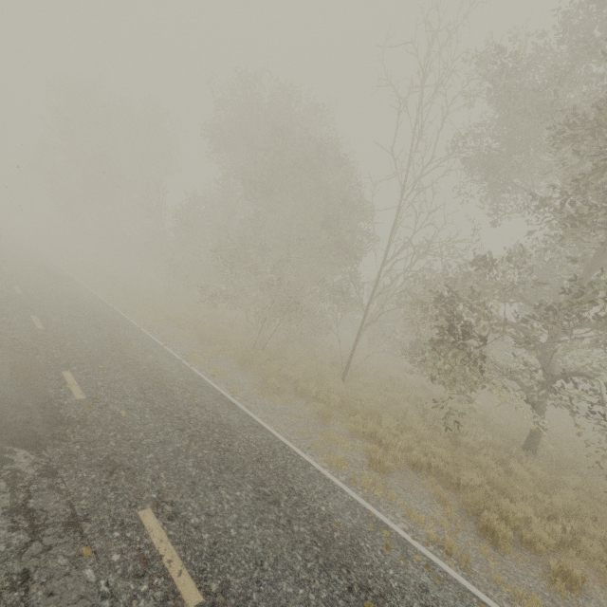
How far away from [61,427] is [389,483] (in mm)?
6949

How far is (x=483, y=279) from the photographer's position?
12414 millimetres

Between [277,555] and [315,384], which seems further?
[315,384]

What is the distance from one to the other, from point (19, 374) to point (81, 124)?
34.7m

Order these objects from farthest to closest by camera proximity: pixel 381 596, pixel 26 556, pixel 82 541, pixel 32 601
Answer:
pixel 381 596
pixel 82 541
pixel 26 556
pixel 32 601

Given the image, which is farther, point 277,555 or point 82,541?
point 277,555

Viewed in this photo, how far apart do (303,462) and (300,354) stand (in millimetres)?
8748

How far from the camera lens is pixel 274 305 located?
14.8 metres

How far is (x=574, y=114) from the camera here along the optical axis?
270 inches

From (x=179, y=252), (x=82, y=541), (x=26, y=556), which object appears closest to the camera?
(x=26, y=556)

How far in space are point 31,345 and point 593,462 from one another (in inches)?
826

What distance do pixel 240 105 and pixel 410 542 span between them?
2568cm

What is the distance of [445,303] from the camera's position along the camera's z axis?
10789mm

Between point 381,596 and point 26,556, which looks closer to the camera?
point 26,556

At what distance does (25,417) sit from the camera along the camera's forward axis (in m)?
5.46

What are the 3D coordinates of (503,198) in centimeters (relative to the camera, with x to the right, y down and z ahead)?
(929, -488, 1412)

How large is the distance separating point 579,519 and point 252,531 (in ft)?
27.1

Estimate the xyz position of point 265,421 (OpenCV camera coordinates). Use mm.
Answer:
(-1062, 3264, 8391)

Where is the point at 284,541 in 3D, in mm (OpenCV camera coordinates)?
(-285, 3486, 4453)

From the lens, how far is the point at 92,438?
5.40m

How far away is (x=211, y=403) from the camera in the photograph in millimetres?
8164

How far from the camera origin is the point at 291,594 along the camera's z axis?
3.72 m

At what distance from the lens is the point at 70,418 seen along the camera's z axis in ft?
18.9
